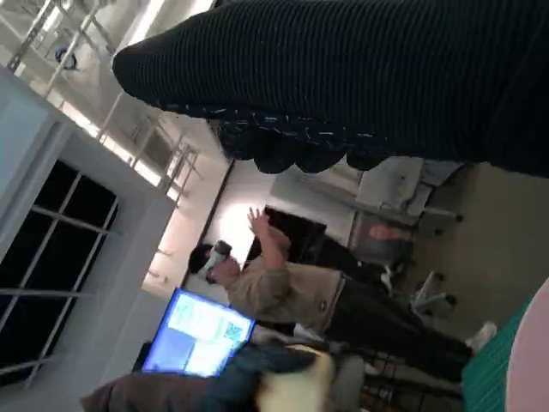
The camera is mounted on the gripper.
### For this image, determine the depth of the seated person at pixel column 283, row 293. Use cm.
Estimated at 134.1 centimeters.

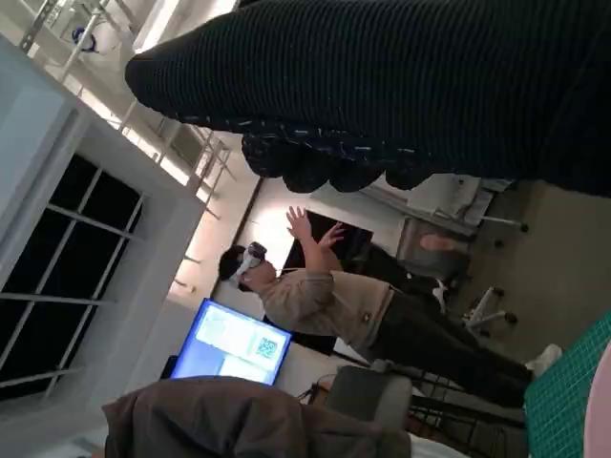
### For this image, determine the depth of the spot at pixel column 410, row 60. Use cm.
Estimated at 6.5 centimeters.

